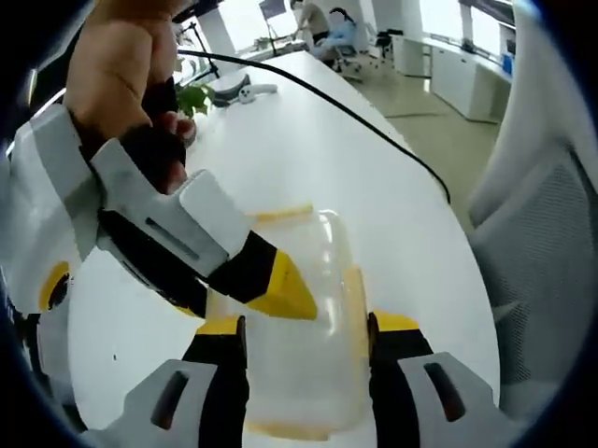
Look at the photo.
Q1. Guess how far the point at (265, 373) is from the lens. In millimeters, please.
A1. 158

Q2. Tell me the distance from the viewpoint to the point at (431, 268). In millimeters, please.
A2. 180

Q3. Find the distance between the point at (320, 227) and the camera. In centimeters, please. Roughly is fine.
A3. 24

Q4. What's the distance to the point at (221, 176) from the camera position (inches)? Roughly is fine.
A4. 13

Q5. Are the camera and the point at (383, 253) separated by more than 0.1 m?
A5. Yes

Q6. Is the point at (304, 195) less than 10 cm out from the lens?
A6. No

